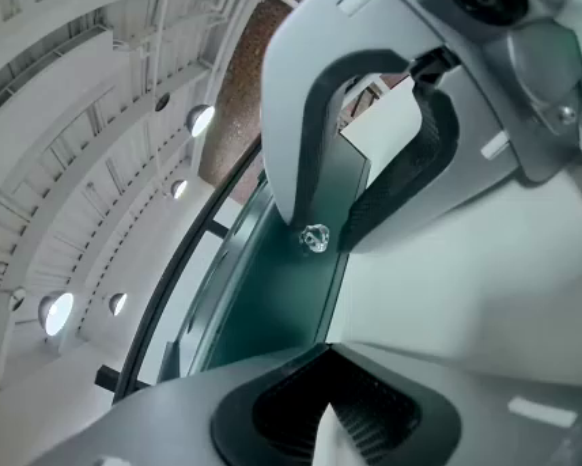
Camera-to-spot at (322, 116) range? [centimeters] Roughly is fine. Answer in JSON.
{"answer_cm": 8}

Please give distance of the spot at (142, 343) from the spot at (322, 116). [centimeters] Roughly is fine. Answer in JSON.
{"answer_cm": 112}

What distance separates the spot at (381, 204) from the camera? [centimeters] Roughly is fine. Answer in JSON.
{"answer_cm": 10}

